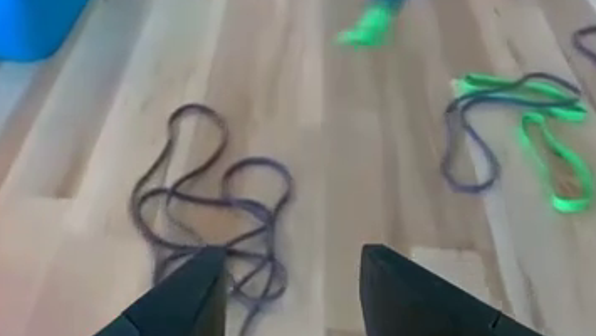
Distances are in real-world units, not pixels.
* **Euclidean distance the point at x=259, y=76 to the point at x=36, y=291:** 19.8 cm.
* **the point at x=99, y=135 camera distance:** 31.9 cm.
* **further back: the point at x=36, y=291 or the point at x=501, y=88:** The point at x=501, y=88.
* **the point at x=546, y=4 vs the point at x=428, y=145 closest:** The point at x=428, y=145.
* **the point at x=497, y=101 to the point at x=501, y=88 dist:** 1.2 cm.
* **the point at x=259, y=76 z distance from camera:** 36.9 cm.
* **estimated depth of the point at x=497, y=101:** 36.7 cm.
